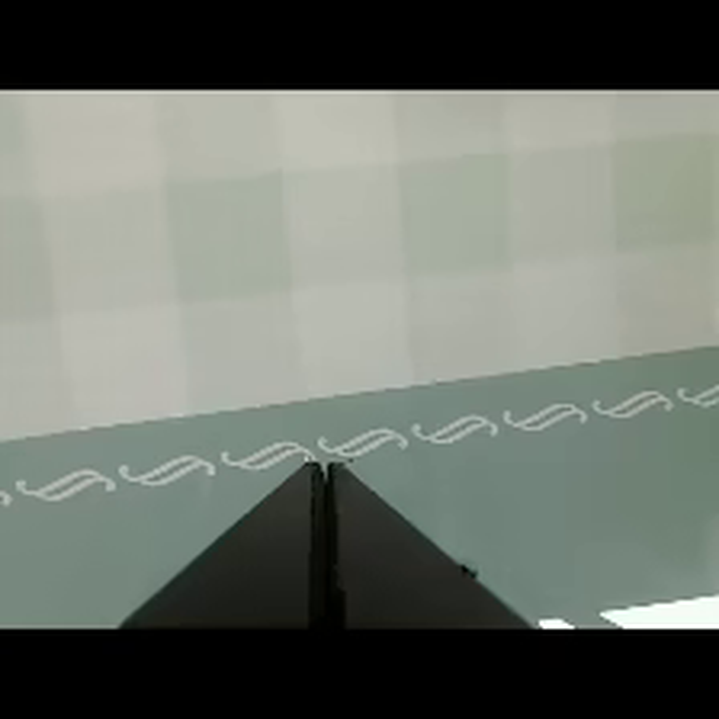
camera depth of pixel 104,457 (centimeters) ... 26
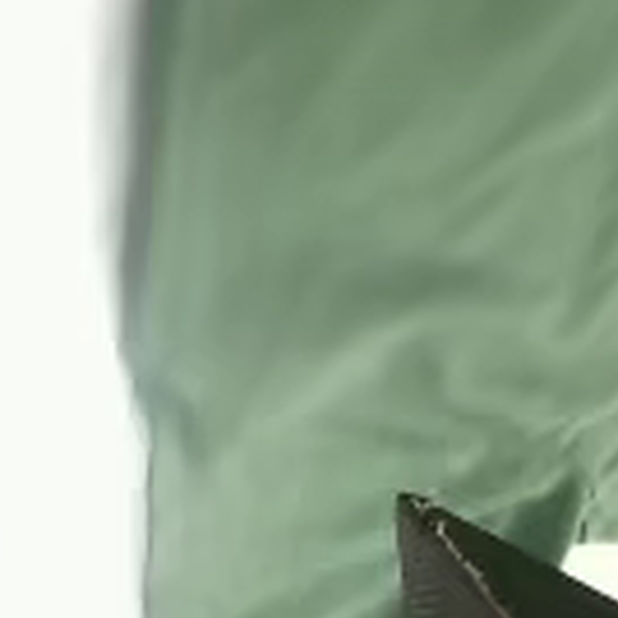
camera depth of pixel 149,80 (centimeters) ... 19
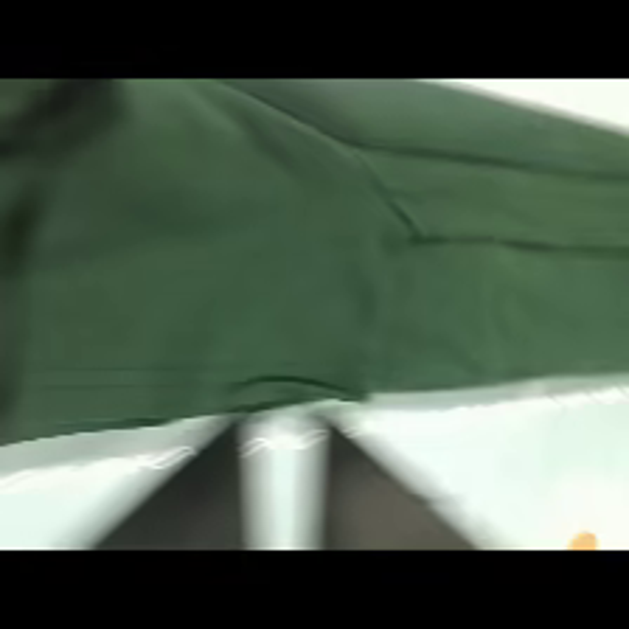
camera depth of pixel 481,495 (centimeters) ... 41
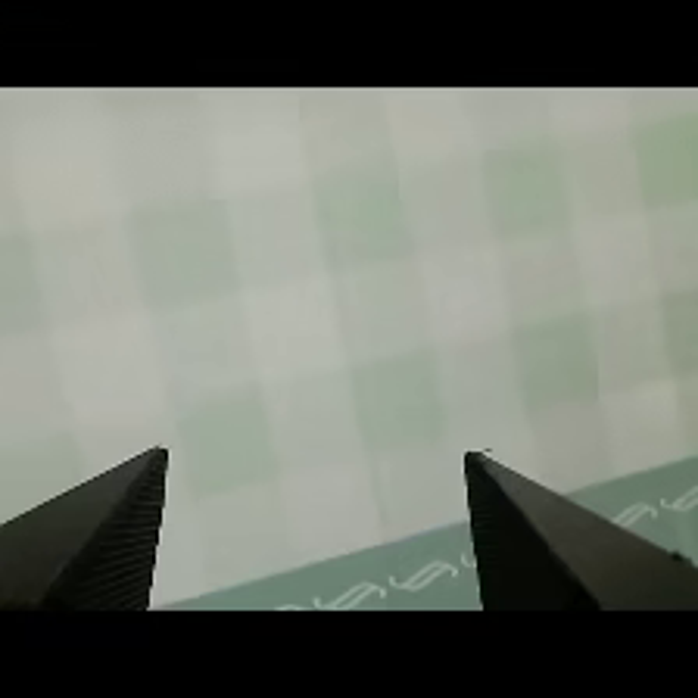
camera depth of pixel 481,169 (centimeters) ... 34
